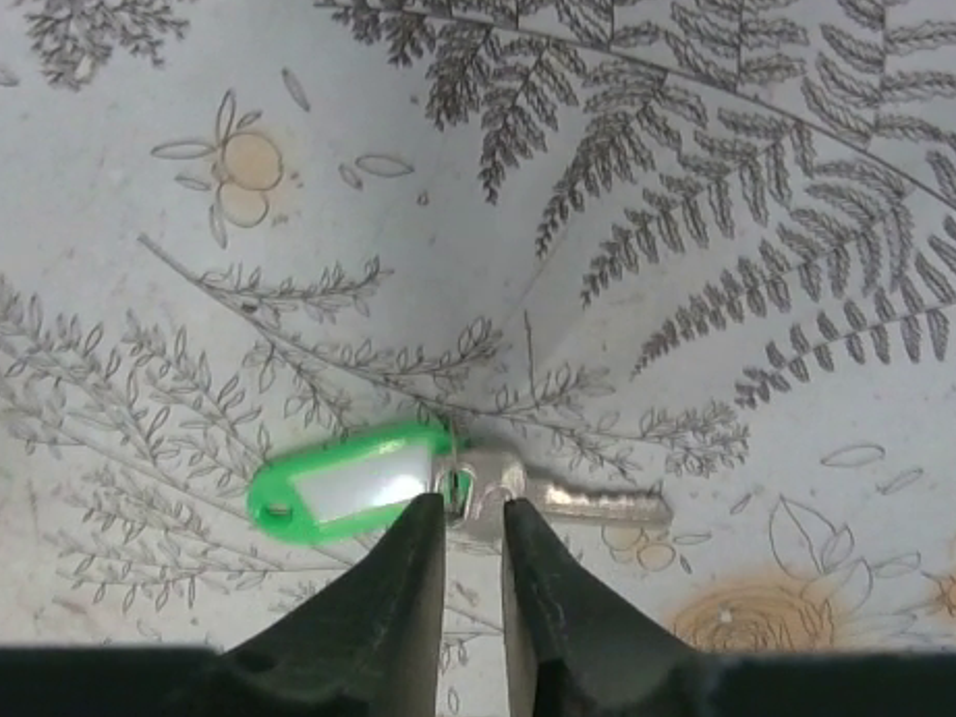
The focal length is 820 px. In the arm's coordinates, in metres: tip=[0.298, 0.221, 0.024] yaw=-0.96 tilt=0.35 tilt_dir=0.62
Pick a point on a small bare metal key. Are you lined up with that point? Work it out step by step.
Small bare metal key: at (498, 475)
Spot straight below the gripper: (473, 459)
Error right in the picture ≈ 0.005 m
Error up in the picture ≈ -0.005 m
Picture right, in the arm's axes = (cos(yaw), sin(yaw)) = (cos(-0.96), sin(-0.96)) = (0.574, -0.819)
Picture up, in the arm's axes = (-sin(yaw), cos(yaw)) = (0.819, 0.574)
Move = error right * picture right + error up * picture up = 0.005 * (0.574, -0.819) + (-0.005) * (0.819, 0.574) = (-0.001, -0.007) m
Goal = tip + move = (0.298, 0.221) + (-0.001, -0.007) = (0.297, 0.214) m
Length of the move = sqrt((-0.001)^2 + (-0.007)^2) = 0.007 m
Lined up (within 0.02 m)? 0.007 < 0.02, so yes
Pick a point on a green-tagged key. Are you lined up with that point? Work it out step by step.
Green-tagged key: at (347, 488)
Spot straight below the gripper: (473, 459)
Error right in the picture ≈ -0.026 m
Error up in the picture ≈ -0.007 m
Picture right, in the arm's axes = (cos(yaw), sin(yaw)) = (cos(-0.96), sin(-0.96)) = (0.574, -0.819)
Picture up, in the arm's axes = (-sin(yaw), cos(yaw)) = (0.819, 0.574)
Move = error right * picture right + error up * picture up = -0.026 * (0.574, -0.819) + (-0.007) * (0.819, 0.574) = (-0.021, 0.017) m
Goal = tip + move = (0.298, 0.221) + (-0.021, 0.017) = (0.277, 0.238) m
Length of the move = sqrt((-0.021)^2 + 0.017^2) = 0.027 m
Lined up (within 0.02 m)? 0.027 >= 0.02, so no
